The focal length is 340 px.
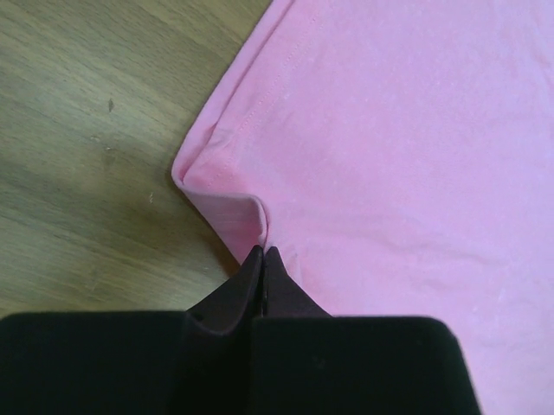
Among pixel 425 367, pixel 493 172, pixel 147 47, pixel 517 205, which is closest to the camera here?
pixel 425 367

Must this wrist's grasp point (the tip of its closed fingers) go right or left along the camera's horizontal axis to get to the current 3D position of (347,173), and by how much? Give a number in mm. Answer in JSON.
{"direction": "right", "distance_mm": 51}

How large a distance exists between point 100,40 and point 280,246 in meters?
0.14

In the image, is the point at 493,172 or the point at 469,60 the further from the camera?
the point at 493,172

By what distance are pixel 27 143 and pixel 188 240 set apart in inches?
3.35

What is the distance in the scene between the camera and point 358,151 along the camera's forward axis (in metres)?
0.22

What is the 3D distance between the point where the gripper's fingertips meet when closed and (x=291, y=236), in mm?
62

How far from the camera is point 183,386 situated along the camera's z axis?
0.120ft

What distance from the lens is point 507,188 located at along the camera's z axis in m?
0.30

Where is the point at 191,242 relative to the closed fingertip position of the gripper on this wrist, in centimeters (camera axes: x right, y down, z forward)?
(-4.2, -0.2, 3.6)

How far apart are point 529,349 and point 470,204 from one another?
20.2 centimetres

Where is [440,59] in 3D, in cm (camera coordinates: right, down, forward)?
(11.7, -11.1, 24.5)

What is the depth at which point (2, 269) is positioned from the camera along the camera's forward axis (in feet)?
0.49

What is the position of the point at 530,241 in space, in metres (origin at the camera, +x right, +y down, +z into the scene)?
(0.247, 0.030, 0.329)

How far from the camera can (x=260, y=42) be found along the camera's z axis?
0.19 m

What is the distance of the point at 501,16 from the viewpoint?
26.7 cm

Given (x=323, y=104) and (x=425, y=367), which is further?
(x=323, y=104)

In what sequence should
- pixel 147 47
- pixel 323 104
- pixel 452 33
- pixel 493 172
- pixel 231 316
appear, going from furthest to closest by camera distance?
1. pixel 493 172
2. pixel 452 33
3. pixel 323 104
4. pixel 147 47
5. pixel 231 316

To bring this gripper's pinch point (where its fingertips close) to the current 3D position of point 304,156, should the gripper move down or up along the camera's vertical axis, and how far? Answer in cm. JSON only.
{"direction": "up", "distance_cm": 5.2}

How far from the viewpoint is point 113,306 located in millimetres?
172

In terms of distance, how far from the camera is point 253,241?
18.7 cm

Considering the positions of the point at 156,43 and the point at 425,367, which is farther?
the point at 156,43

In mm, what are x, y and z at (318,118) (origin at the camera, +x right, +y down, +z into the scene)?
(24, -57, 208)

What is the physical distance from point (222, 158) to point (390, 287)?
0.528 feet

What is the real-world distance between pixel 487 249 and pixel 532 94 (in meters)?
0.14

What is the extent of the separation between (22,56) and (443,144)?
0.26 meters

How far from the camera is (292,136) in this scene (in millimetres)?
201
